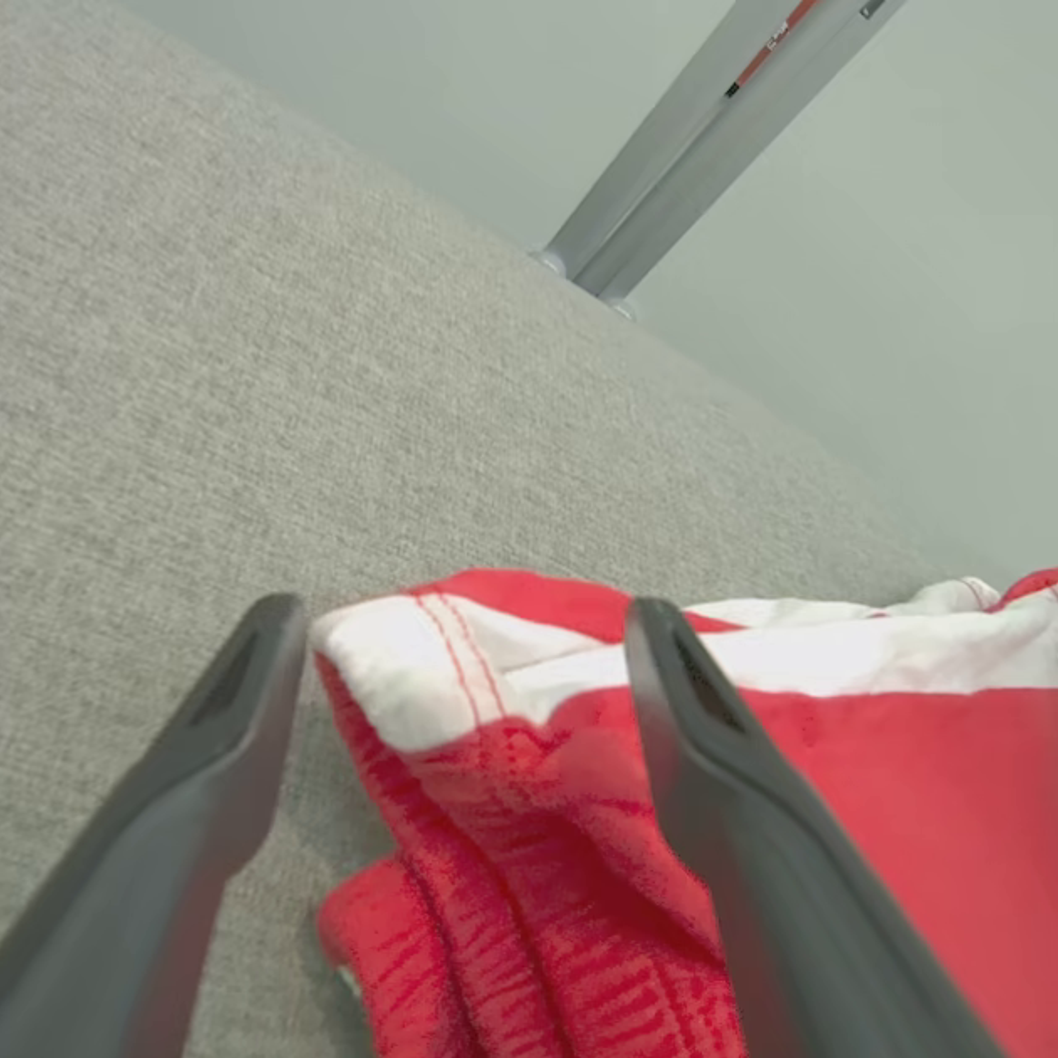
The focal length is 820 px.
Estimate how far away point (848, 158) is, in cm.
52.5
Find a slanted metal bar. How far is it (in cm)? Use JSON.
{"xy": [709, 140], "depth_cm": 52.7}
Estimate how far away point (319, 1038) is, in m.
0.115
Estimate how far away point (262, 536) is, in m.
0.154
